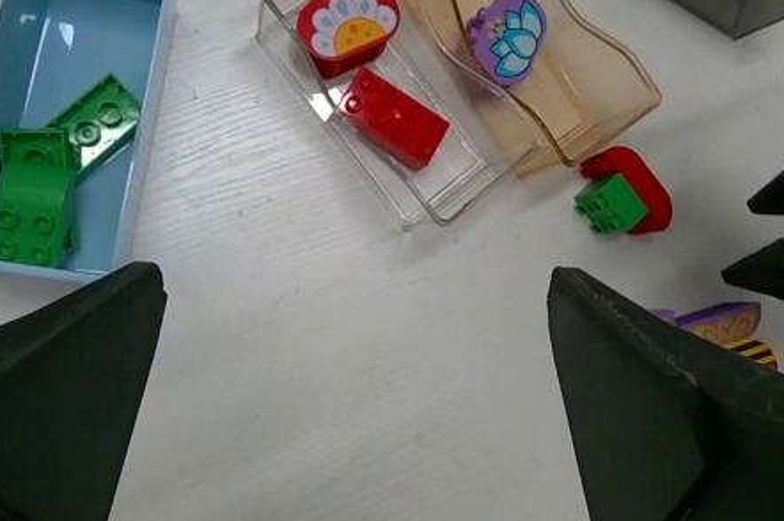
1. To widen the gripper's gap from the red lego at pixel [392, 117], is a move to the left or to the right needed?
left
2. To reach the light blue bin at pixel [84, 15], which vertical direction in the picture must the green brick at pixel [609, 201] travel?
up
3. Is the end effector's horizontal position to the left of the light blue bin at pixel [84, 15]? Yes or no?
no
4. Should a helper move the green brick at pixel [609, 201] left or right, as seen here, to put it in line with the gripper?
left
5. Toward the light blue bin at pixel [84, 15] in the image: is the red lego at pixel [392, 117] moved up or down?
up
